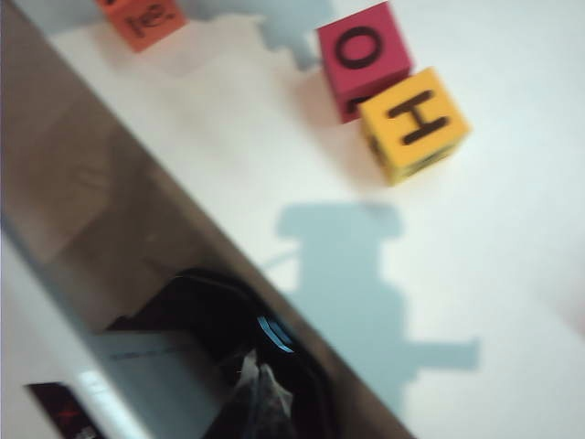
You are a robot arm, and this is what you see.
distance from the spot at <146, 42> to the orange cube at <138, 17>? 2.8 centimetres
What distance is the orange cube at <138, 17> from the camera at? 32.3 centimetres
Distance between the spot at <329, 187> and the spot at <520, 135> please 14.1 centimetres
Which is farther from the spot the photo was taken from, the spot at <29, 77> or the spot at <146, 42>? The spot at <29, 77>
